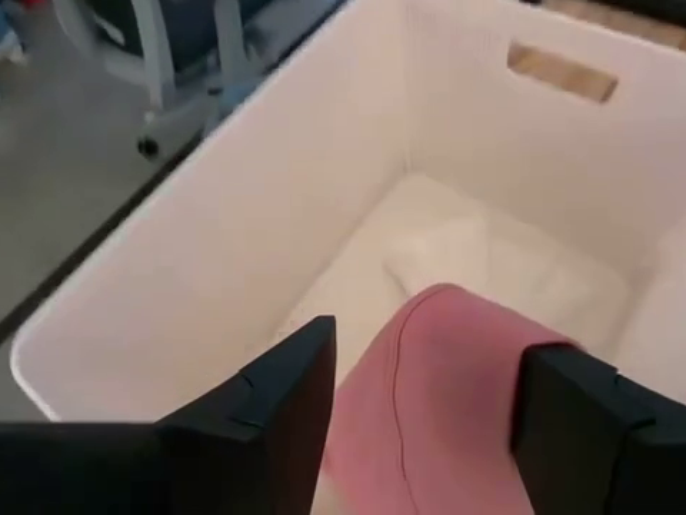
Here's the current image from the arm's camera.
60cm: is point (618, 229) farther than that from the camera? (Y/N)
N
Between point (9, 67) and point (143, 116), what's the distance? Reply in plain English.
The distance is about 84.3cm.
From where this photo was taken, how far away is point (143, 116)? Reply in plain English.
I'd say 187.4cm.
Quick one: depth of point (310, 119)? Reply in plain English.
Around 35.9cm.
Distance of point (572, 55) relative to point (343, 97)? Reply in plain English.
Best guess: 17.1cm.
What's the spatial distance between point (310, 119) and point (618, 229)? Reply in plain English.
About 28.2cm.
